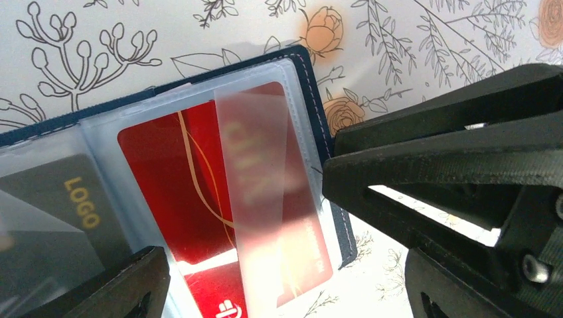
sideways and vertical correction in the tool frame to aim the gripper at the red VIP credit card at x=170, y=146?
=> Left: 3.7 cm; up: 3.7 cm.
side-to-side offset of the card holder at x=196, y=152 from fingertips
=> Left: 3.0 cm.
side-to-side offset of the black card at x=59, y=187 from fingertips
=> Left: 6.7 cm.
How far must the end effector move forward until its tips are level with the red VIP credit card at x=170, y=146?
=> 1.0 cm.
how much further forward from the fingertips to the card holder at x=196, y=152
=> 1.2 cm.
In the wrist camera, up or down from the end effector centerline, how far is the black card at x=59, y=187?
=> Up: 2.9 cm.
